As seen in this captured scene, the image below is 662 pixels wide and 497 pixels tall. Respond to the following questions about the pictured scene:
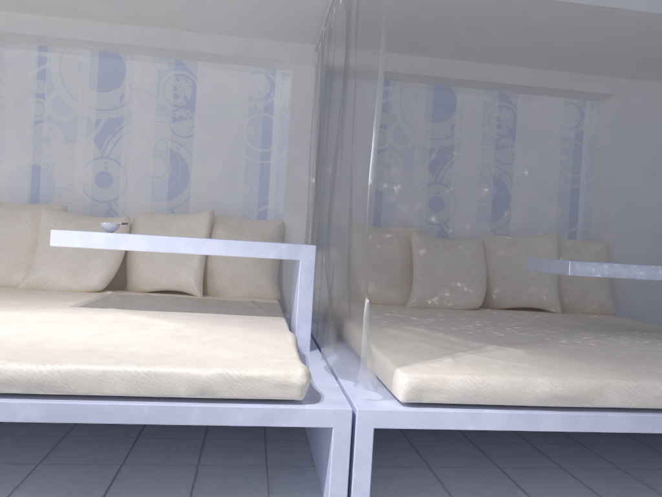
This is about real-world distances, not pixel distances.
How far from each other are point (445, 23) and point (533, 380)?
2159mm

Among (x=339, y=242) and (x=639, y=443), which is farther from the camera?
(x=639, y=443)

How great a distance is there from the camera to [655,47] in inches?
130

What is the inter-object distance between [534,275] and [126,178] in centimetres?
269

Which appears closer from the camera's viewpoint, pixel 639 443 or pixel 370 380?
pixel 370 380

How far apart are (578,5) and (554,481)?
221 centimetres

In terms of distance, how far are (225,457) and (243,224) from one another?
177 centimetres

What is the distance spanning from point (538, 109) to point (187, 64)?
242 centimetres

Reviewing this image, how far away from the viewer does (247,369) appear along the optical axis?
1620 mm

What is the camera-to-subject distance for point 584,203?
4.10 metres

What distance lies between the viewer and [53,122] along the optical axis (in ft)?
11.9

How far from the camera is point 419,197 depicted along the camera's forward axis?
3936 mm

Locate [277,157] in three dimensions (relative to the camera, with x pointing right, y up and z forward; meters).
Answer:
(-0.35, 0.60, 3.80)

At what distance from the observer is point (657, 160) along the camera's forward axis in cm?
395

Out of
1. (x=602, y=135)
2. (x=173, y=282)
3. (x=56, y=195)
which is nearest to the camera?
(x=173, y=282)

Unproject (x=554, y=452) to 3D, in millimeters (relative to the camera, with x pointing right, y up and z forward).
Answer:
(878, -799, 2253)

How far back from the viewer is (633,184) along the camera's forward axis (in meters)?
3.93

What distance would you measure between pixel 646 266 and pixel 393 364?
4.97 feet

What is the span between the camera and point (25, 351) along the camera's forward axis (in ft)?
5.46

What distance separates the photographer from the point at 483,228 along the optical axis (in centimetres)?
400

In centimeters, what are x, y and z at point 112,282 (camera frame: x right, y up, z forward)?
(-133, -21, 349)

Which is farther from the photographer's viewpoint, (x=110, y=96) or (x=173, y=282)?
(x=110, y=96)

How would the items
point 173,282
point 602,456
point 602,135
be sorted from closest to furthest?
point 602,456
point 173,282
point 602,135
